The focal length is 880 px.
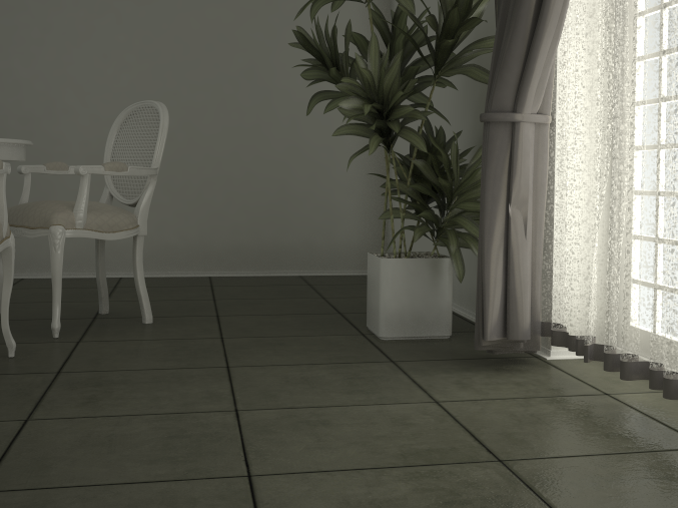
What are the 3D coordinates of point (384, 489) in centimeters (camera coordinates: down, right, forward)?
(53, 10, 202)

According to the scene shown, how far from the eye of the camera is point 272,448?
7.63 ft

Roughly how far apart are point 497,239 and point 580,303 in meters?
0.38

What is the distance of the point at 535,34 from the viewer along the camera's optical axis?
294cm

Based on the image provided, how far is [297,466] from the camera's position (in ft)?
7.16

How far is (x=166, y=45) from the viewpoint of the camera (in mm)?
6023

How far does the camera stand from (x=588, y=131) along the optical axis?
296 cm

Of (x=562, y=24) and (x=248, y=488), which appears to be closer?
(x=248, y=488)

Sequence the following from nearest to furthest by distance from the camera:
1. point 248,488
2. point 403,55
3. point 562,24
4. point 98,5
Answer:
point 248,488
point 562,24
point 403,55
point 98,5

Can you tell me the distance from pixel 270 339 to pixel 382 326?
0.48 m

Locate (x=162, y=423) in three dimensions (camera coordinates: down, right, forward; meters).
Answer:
(0.47, -0.49, 2.56)

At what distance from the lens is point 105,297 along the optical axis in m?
4.50

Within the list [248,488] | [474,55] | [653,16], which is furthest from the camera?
[474,55]

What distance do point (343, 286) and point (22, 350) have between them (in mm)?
2477

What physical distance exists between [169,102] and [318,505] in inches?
180

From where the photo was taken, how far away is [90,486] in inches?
80.8

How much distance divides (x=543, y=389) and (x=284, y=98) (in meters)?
3.73

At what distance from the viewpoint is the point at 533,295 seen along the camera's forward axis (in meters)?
3.30

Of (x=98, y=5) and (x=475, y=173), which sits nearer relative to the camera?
(x=475, y=173)

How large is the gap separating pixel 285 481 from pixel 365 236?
435 cm

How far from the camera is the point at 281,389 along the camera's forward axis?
9.70 feet

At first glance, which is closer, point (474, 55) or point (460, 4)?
point (460, 4)

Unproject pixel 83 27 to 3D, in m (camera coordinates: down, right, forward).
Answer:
(-1.51, -1.70, 5.93)
